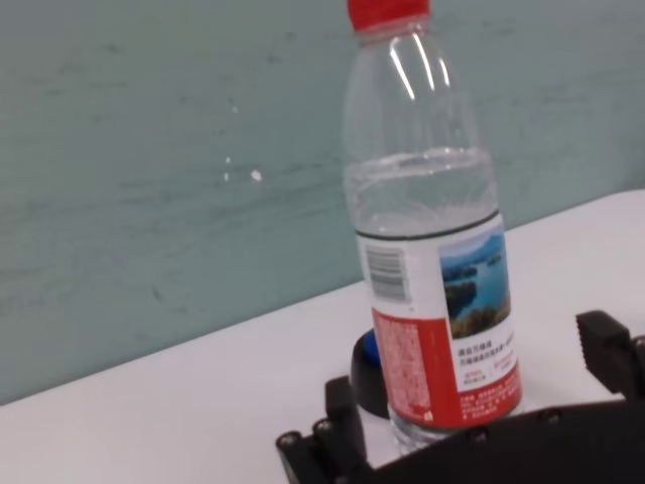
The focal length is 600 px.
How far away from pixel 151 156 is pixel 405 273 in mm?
306

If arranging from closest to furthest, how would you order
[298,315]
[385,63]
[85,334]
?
[385,63]
[85,334]
[298,315]

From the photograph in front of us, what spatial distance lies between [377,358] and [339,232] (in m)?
0.227

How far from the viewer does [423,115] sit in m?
0.242

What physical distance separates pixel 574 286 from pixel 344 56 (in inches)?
10.90

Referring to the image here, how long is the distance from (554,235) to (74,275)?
453 millimetres

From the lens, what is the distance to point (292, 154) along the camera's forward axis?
1.765 ft

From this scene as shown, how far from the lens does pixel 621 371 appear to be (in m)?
0.178

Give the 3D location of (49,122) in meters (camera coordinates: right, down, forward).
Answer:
(-0.206, -0.096, 0.450)

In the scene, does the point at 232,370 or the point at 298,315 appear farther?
the point at 298,315

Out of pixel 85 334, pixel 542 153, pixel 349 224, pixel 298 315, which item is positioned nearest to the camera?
pixel 85 334

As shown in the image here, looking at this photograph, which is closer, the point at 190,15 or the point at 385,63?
the point at 385,63

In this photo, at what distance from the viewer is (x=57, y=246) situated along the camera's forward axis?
0.469 metres

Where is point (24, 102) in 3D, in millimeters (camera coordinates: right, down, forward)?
(-220, -109, 440)

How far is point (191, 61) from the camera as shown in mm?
484

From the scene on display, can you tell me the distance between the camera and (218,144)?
507 millimetres

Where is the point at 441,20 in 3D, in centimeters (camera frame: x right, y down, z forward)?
(10.6, -22.0, 57.6)

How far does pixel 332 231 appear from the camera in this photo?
570mm

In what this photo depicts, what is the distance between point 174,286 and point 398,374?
11.52 inches

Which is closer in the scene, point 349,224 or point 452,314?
point 452,314

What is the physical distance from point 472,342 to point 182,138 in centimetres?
32.5

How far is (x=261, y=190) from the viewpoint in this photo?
1.744 ft

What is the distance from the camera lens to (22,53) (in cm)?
43.4
